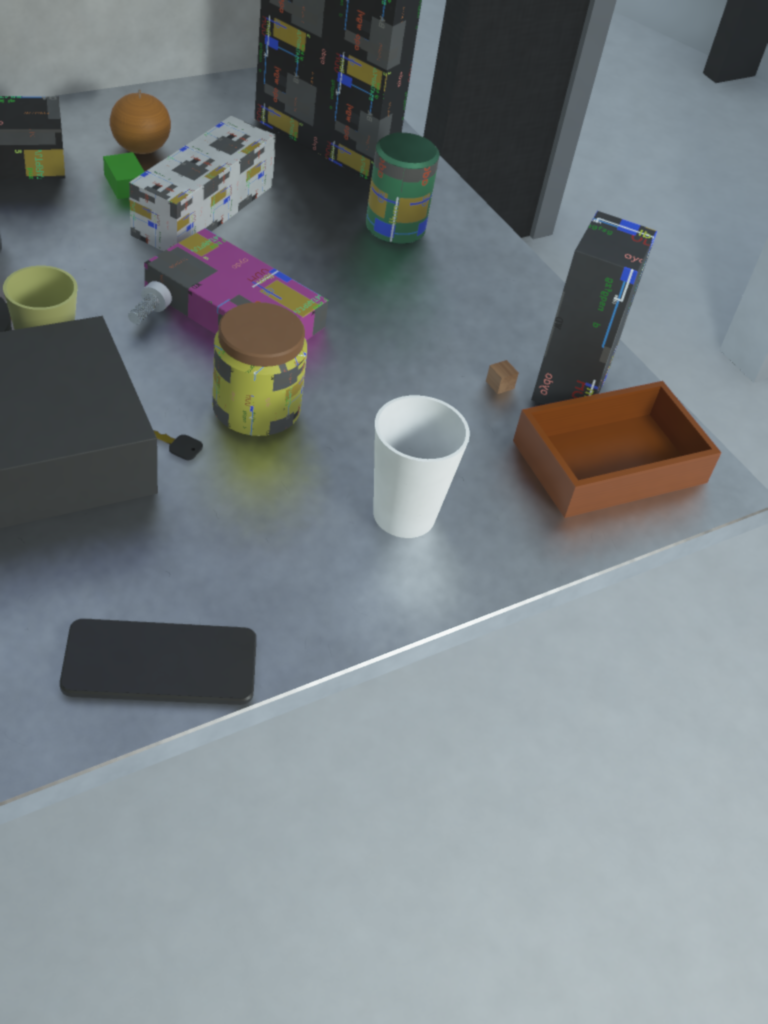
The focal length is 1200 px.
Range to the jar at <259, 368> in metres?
Around 1.12 m
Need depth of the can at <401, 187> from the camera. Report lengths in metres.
Around 1.38 m
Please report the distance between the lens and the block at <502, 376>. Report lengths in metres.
Around 1.27 m
